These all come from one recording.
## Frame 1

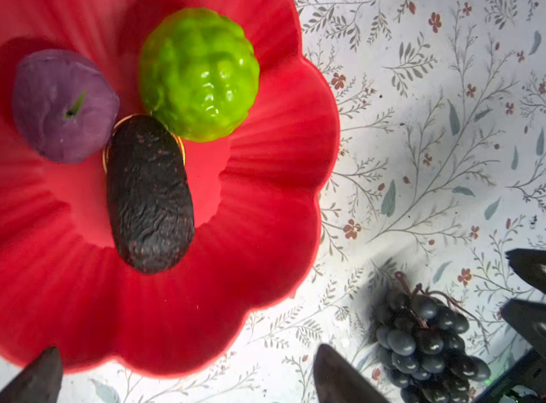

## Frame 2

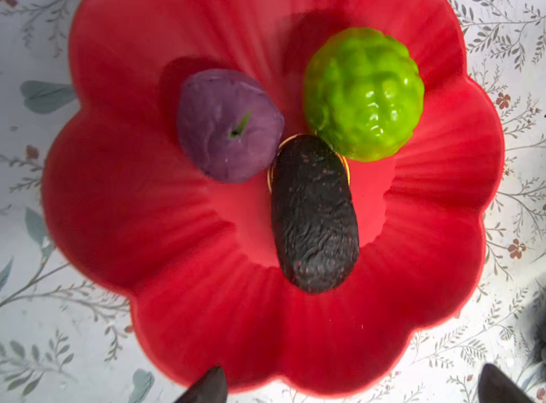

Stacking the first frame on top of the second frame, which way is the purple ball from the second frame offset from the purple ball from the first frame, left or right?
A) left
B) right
B
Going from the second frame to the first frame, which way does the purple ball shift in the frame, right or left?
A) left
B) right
A
